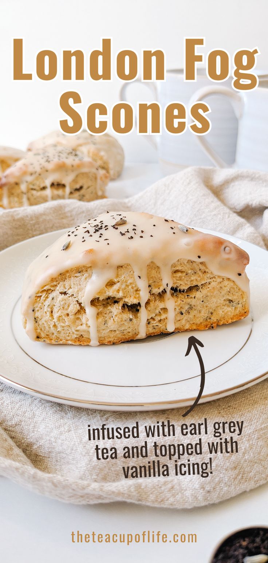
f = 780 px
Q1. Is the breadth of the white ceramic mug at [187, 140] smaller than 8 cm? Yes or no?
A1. No.

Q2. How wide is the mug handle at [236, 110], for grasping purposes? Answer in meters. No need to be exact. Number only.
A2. 0.04

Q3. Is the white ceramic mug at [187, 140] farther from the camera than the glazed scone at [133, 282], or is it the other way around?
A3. white ceramic mug

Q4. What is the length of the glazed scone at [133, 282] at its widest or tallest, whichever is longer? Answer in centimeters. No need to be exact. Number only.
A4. 12

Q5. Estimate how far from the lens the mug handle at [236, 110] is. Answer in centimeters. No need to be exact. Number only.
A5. 60

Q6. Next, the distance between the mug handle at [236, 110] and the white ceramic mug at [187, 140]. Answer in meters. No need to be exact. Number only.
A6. 0.09

